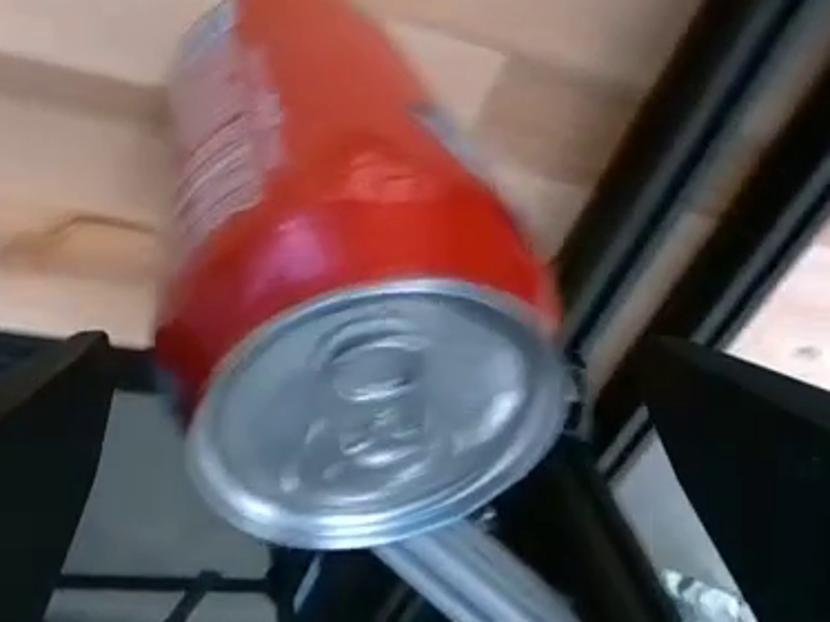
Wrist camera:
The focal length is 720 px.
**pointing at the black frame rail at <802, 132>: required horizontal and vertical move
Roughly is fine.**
5 inches right, 0 inches up.

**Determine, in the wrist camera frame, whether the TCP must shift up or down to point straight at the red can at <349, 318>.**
Up.

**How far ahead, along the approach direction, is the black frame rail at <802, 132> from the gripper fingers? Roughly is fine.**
5 inches.

